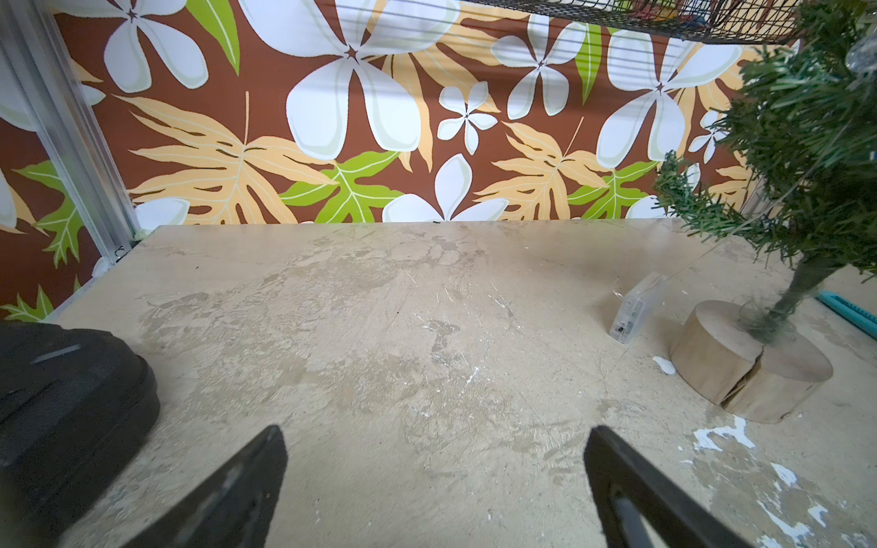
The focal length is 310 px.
1. State the up/down offset of the tree at column 799, row 120 from the gripper's pointing line in the gripper frame. No need to be exact. Spell it out.
Eight centimetres up.
2. What's the left-right separation from the fingertips to the tree at column 799, row 120? No need to be exact. Spell it out.
Twenty-one centimetres right.
3. Along the approach direction, how far must the gripper still advance to reach the tree at column 799, row 120? No need to be exact. Spell it out.
Fourteen centimetres.
